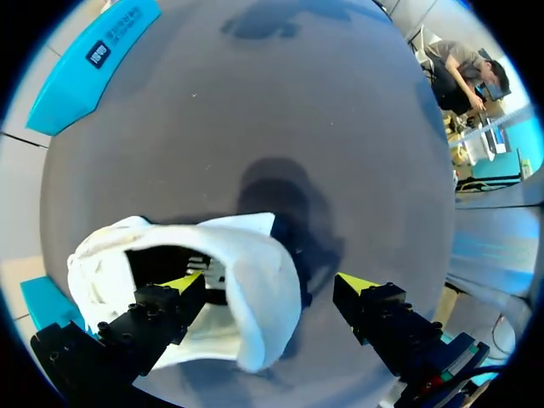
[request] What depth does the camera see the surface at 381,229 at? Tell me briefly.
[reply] Roughly 17.2 centimetres from the viewpoint.
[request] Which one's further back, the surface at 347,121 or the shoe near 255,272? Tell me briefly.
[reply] The surface at 347,121, by depth.
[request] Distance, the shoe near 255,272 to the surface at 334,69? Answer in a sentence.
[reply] It's about 25.6 centimetres.
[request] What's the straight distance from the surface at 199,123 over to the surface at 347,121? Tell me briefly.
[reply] Estimated: 16.7 centimetres.
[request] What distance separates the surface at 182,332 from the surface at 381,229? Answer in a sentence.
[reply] I get 20.1 centimetres.
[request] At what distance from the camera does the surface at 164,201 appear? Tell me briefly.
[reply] Approximately 17.0 centimetres.
